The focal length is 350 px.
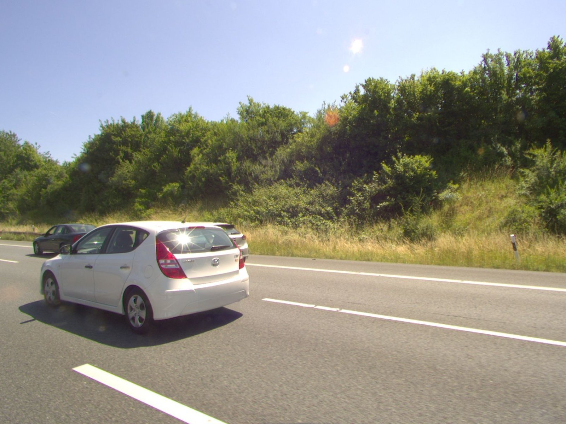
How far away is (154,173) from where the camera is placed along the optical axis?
126 ft

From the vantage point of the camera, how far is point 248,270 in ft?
17.9

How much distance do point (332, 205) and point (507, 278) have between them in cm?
1226

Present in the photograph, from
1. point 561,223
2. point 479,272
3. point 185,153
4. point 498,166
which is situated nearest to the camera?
point 479,272

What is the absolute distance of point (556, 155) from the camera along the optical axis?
17.9 meters

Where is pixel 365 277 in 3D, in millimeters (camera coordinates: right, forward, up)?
(2203, 9065, -1678)

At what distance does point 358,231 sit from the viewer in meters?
17.9

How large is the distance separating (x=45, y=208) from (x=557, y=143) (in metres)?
56.5

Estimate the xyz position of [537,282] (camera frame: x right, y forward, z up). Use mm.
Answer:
(6077, 7980, -1626)

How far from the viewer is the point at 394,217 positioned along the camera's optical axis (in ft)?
60.9

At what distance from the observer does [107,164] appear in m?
38.4

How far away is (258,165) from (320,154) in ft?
18.5

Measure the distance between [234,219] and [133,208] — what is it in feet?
49.8

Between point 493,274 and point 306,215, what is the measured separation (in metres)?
12.0

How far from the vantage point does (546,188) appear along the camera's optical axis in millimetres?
15192

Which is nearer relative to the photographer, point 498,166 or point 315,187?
point 498,166

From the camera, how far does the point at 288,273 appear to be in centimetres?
988

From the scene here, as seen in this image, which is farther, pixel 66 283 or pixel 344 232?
pixel 344 232

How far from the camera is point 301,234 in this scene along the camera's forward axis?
17.8 meters

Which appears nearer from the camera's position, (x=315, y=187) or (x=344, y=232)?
(x=344, y=232)

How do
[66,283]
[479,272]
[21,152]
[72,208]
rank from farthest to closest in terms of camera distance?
[21,152] → [72,208] → [479,272] → [66,283]

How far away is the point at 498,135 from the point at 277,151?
15.6 m

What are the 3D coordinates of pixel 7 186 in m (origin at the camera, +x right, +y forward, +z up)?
(-40.78, 53.64, 3.61)
